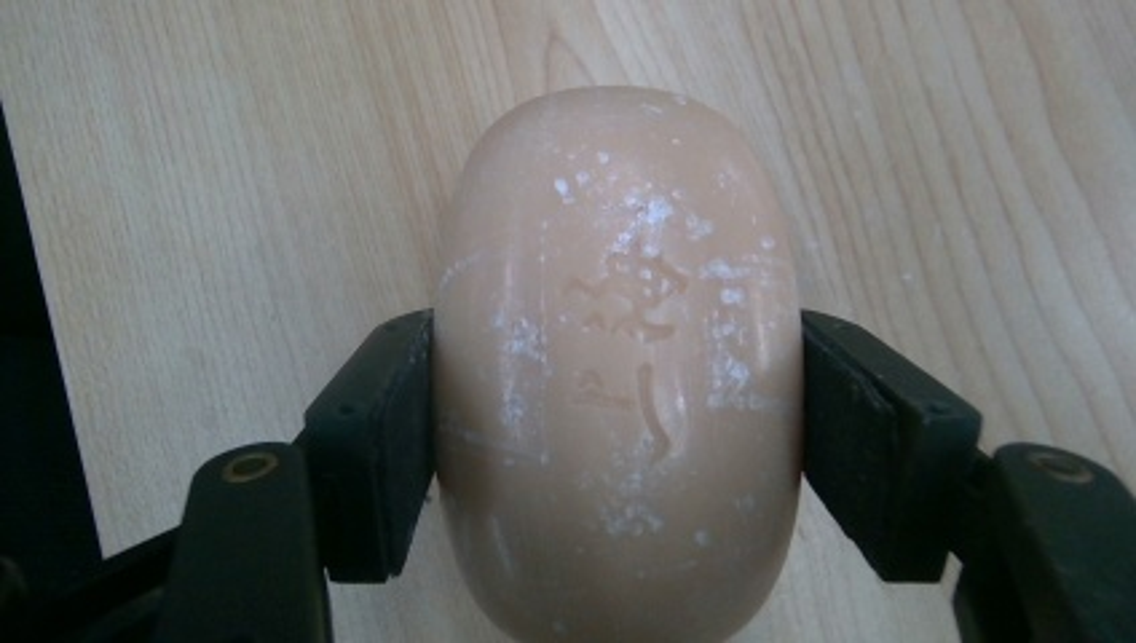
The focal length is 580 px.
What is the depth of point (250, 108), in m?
0.14
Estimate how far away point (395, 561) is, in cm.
7.1
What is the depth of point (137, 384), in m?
0.13
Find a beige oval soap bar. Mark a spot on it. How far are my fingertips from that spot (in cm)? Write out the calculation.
Where the fingertips would meet: pixel (613, 355), depth ≈ 11.2 cm
Beige oval soap bar: pixel (617, 322), depth ≈ 7.7 cm
Ahead = object depth − fingertip depth = 7.7 − 11.2 = -3.5 cm
Right of the fingertips ≈ -0.2 cm
Down from the fingertips ≈ -0.6 cm
Distance = √(ahead² + right² + down²) = √((-3.5)² + (-0.2)² + (-0.6)²) = 3.6 cm
